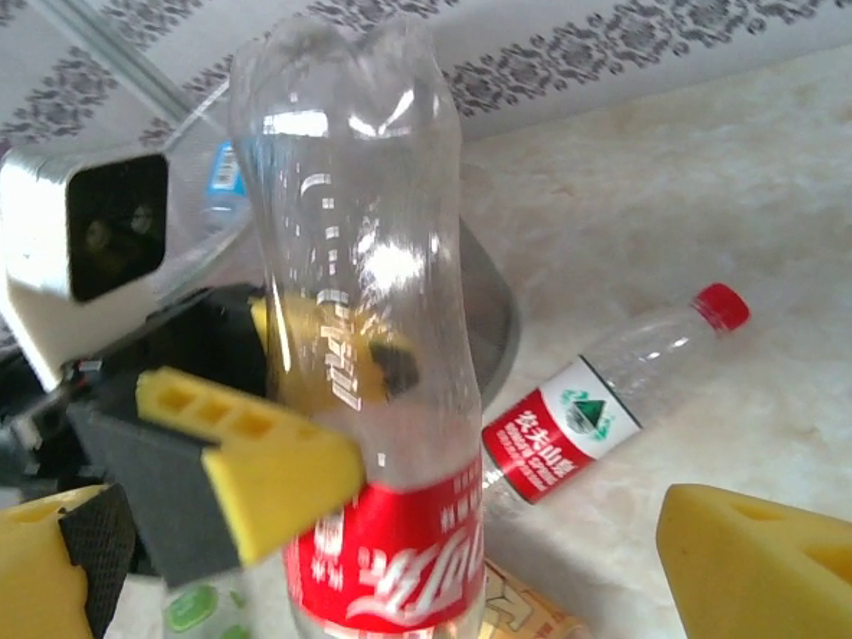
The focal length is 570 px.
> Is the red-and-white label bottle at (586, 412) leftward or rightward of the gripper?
Right
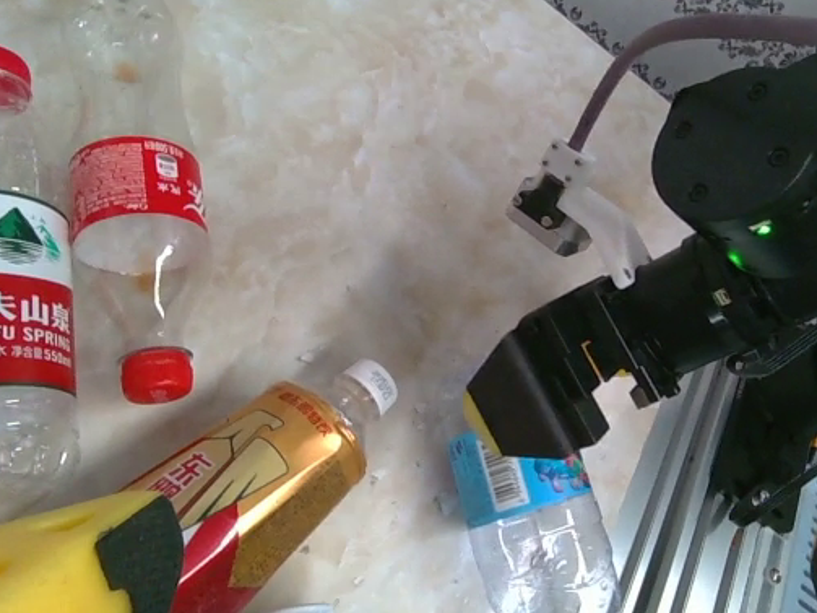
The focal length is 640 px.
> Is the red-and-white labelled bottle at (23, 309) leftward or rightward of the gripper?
Left
